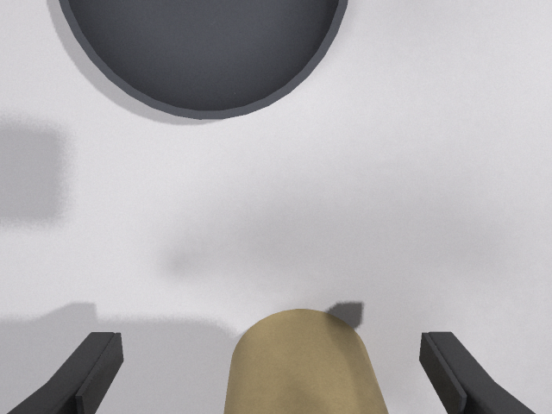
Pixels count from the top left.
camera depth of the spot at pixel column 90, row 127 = 175 millimeters
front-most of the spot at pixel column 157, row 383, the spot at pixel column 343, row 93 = the spot at pixel column 343, row 93
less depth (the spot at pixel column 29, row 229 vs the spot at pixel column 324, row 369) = the spot at pixel column 324, row 369
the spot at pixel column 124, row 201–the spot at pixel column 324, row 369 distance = 106 millimeters
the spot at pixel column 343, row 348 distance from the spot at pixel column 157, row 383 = 96 millimeters
